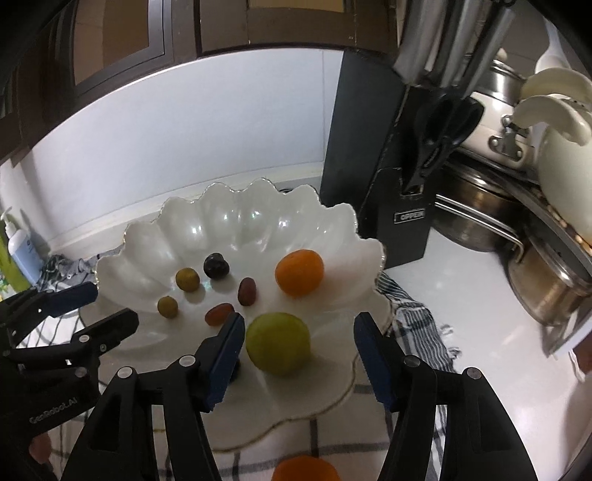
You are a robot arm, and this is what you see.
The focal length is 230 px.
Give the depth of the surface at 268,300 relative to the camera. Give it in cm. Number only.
21.8

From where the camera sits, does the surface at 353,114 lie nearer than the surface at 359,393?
nope

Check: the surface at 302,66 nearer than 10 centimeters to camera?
nope

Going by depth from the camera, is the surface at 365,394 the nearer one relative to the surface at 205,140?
yep

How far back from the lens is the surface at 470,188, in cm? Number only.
22.5

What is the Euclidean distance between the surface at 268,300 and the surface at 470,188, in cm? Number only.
28.2

